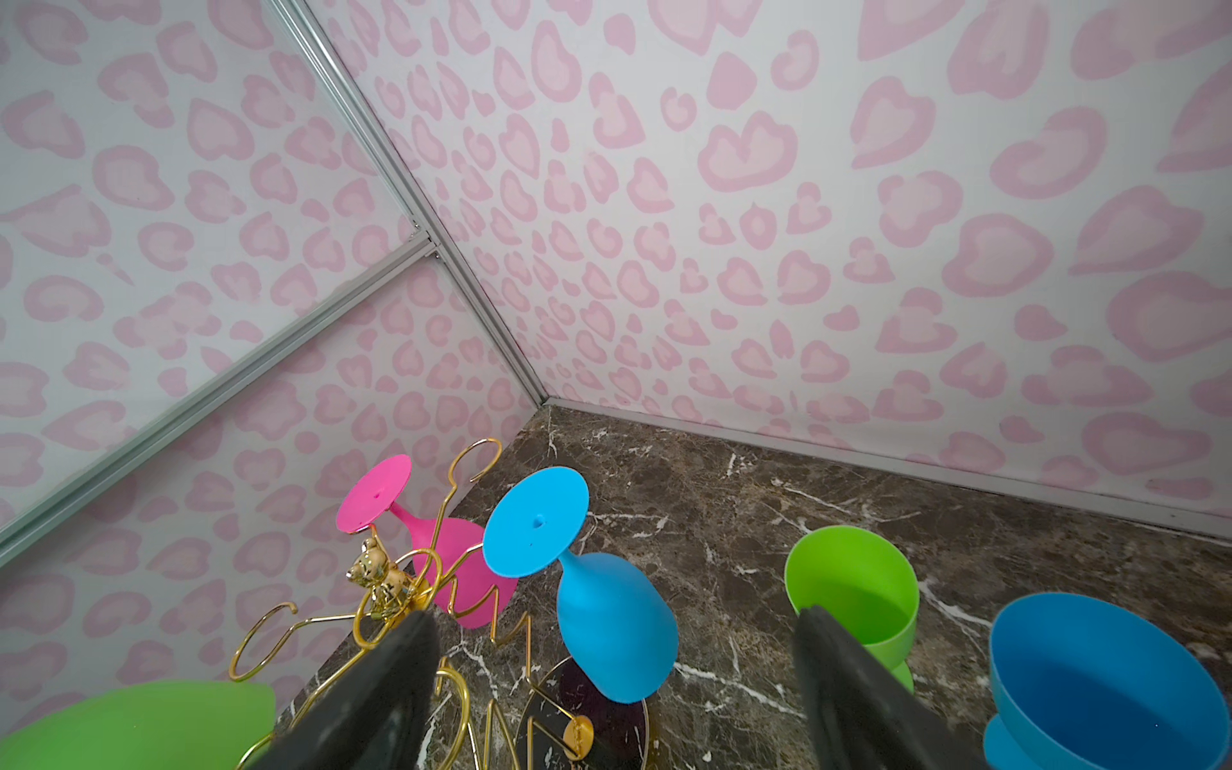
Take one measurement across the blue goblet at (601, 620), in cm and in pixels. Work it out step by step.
Physical size ≈ 17.2 cm
Edges: (513, 487), (650, 694)
Apparent size = √((650 − 513)² + (694 − 487)²) = 248 px
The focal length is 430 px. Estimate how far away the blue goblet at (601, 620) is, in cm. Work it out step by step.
Distance = focal length × physical size ÷ apparent size = 430 × 17.2 ÷ 248 = 29.8 cm
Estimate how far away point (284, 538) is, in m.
0.700
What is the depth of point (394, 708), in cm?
8.1
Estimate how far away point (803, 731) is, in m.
0.385
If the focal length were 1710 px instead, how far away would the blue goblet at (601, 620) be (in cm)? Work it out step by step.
Distance = focal length × physical size ÷ apparent size = 1710 × 17.2 ÷ 248 = 118.6 cm
